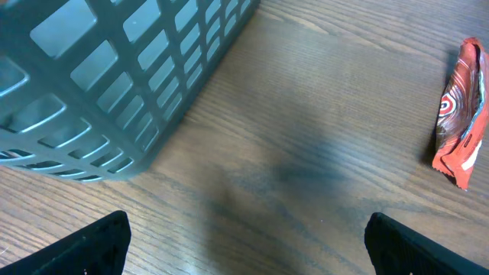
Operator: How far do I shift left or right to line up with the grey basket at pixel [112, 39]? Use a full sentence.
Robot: To line the gripper up with the grey basket, it needs to move 6.0 centimeters to the left.
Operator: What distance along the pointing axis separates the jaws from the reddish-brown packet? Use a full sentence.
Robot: Only counting the approach direction, the reddish-brown packet is forward of the fingertip plane by 16.2 centimeters.
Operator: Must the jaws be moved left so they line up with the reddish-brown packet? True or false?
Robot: False
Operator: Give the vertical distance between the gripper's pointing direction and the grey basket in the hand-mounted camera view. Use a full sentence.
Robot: In the wrist view, the vertical jog that puts the tool tip in line with the grey basket is 6.3 centimeters up.
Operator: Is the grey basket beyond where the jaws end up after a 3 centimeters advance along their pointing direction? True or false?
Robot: True
